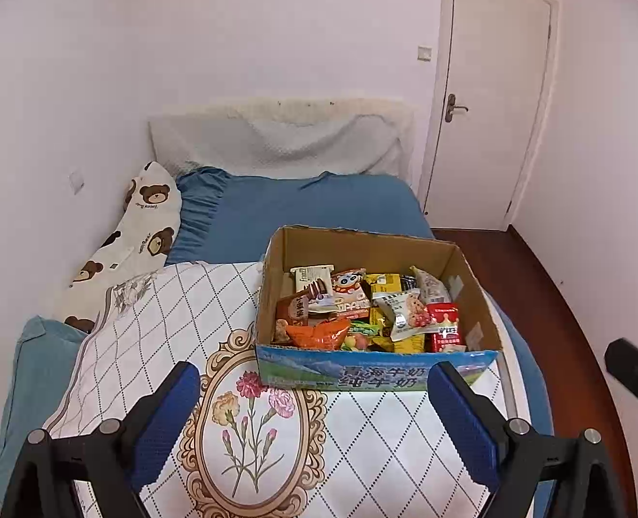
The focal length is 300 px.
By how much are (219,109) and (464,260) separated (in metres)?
1.26

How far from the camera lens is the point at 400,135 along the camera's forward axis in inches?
57.55

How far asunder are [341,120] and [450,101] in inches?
27.29

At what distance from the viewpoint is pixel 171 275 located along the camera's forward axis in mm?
528

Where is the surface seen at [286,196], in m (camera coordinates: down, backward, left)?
(-0.283, -1.335, 0.146)

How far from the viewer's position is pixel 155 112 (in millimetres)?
1184

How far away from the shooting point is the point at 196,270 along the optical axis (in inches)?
21.14

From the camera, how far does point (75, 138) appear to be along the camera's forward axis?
0.76 metres

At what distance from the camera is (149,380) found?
0.38 meters

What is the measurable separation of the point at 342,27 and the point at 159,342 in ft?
4.83

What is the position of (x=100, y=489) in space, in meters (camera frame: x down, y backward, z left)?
(0.050, -0.037, 0.048)

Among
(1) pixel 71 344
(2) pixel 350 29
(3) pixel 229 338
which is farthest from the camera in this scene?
(2) pixel 350 29

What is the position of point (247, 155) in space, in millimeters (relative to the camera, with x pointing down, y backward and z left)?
(-502, -1361, 343)

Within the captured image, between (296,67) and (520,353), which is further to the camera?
(296,67)

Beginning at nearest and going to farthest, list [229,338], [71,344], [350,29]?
[229,338], [71,344], [350,29]

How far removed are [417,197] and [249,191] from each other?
3.586 feet

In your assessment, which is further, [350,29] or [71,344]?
[350,29]

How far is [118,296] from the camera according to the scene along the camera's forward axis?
1.711 ft

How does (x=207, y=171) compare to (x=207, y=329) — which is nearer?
(x=207, y=329)

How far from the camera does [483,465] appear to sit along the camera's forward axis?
58 mm

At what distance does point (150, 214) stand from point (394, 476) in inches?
48.76

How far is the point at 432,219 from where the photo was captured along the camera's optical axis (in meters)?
2.00

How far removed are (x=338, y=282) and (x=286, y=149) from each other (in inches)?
41.47
